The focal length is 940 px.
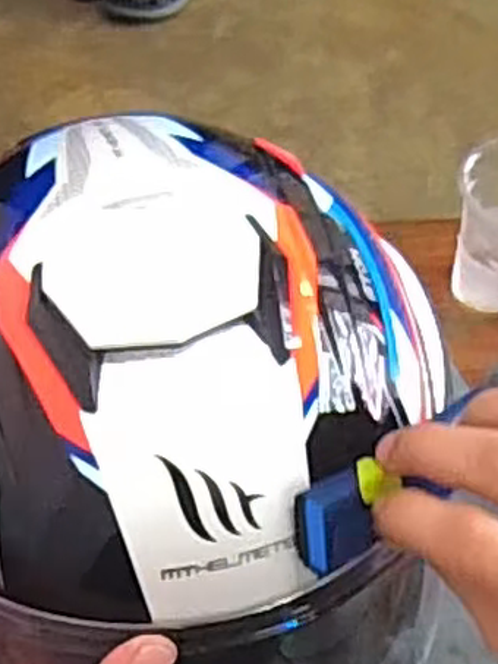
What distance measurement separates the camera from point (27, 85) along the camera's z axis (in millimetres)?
1477

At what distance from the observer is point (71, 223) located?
14.05 inches

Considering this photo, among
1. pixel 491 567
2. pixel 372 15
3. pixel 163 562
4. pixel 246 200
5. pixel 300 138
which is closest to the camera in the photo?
pixel 491 567

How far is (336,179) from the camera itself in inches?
53.50

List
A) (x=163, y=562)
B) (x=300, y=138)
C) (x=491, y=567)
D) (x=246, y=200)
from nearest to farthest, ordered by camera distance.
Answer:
(x=491, y=567)
(x=163, y=562)
(x=246, y=200)
(x=300, y=138)

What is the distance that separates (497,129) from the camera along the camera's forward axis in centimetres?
143.7

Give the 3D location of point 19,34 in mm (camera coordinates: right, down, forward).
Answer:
(-374, -480, 1546)

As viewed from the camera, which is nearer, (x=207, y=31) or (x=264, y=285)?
(x=264, y=285)

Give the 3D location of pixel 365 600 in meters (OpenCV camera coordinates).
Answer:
(0.050, 0.116, 0.407)

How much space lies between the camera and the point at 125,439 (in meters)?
0.320

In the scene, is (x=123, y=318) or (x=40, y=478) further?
(x=40, y=478)

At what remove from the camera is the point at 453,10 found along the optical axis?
1595 mm

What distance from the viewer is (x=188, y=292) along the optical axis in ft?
1.121

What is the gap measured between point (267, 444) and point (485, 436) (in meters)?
0.073

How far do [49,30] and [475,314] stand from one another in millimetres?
1110

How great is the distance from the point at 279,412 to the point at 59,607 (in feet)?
0.432

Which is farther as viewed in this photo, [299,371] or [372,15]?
[372,15]

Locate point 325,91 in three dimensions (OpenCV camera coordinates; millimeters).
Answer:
(113, -362, 1482)

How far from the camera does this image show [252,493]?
326mm

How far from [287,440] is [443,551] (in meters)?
0.067

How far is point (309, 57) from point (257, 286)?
4.112 feet

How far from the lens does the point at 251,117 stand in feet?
4.692

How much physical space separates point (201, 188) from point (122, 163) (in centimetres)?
3.7
